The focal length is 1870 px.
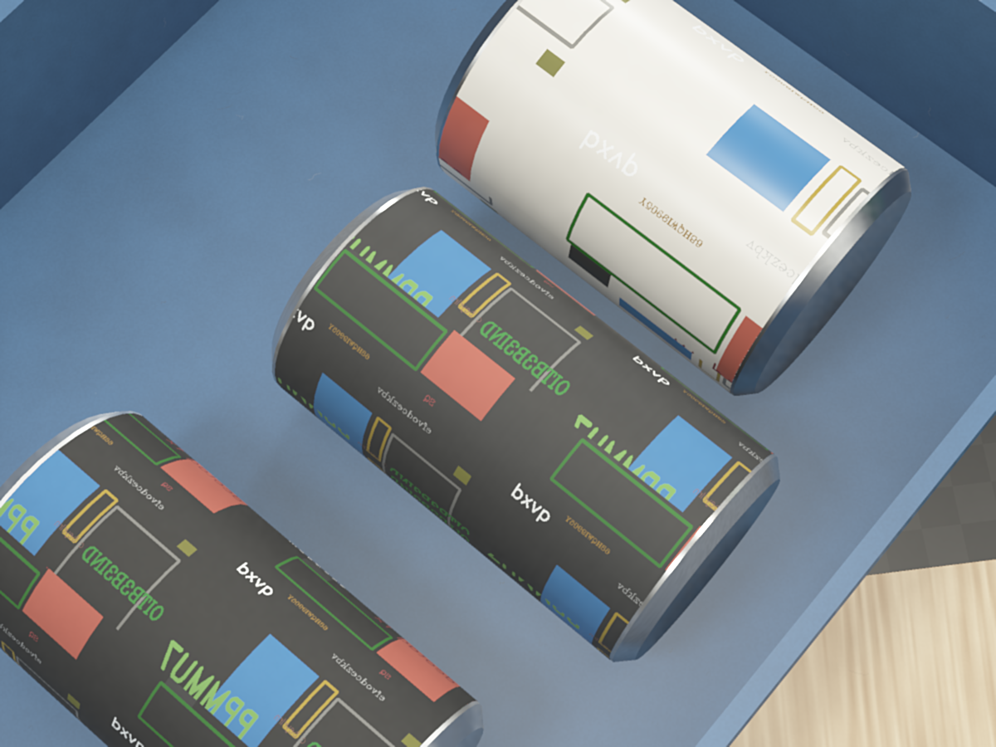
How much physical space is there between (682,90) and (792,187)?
0.04m

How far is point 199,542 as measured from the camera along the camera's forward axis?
1.444ft

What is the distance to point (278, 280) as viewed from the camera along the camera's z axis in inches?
20.93

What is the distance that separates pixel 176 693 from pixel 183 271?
0.485 ft

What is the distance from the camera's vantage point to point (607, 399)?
1.478ft

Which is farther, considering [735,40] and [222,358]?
[735,40]

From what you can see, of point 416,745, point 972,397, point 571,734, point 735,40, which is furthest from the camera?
point 735,40

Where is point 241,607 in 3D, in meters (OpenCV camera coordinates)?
(-0.059, 0.054, 0.432)

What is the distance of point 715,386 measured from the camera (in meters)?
0.52

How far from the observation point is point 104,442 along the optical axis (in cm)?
45.1

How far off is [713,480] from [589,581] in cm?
3.8

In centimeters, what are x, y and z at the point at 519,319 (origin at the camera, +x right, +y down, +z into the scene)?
(0.5, -1.3, 45.9)

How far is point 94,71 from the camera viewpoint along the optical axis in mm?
532

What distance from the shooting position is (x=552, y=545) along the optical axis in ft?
1.47

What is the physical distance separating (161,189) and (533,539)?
168mm

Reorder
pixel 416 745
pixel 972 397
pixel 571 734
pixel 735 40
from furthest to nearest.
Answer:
pixel 735 40, pixel 972 397, pixel 571 734, pixel 416 745

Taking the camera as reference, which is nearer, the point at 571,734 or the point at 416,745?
the point at 416,745

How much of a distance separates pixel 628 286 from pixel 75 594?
0.16 meters

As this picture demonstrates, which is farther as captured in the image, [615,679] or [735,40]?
[735,40]

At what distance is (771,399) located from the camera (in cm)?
52.0

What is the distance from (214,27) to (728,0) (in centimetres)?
15.5

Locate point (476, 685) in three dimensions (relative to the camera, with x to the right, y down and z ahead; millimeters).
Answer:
(-6, 82, 491)

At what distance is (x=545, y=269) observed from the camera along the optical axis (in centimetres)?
53.3
